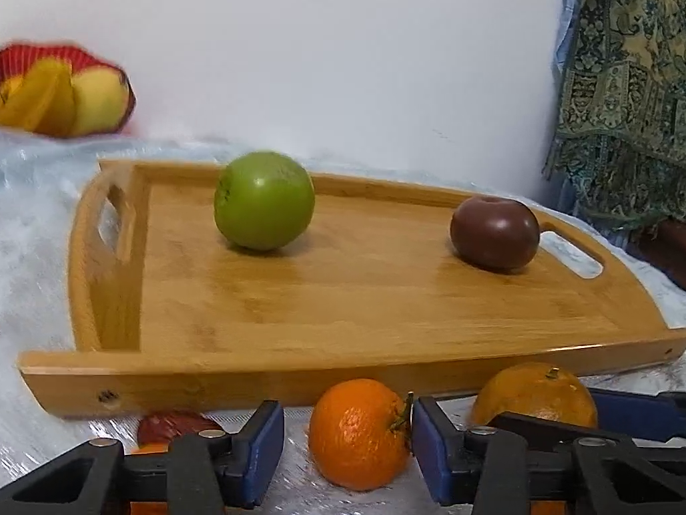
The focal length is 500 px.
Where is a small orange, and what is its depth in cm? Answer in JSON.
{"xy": [359, 434], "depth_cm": 14.8}
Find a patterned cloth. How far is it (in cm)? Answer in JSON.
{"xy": [662, 90], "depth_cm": 75.4}
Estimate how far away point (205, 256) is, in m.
0.28
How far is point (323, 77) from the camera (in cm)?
70.5
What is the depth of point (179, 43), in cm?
61.9
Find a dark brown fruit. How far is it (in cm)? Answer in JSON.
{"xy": [496, 234], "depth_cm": 33.4}
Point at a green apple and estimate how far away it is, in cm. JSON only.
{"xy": [263, 200], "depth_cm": 27.0}
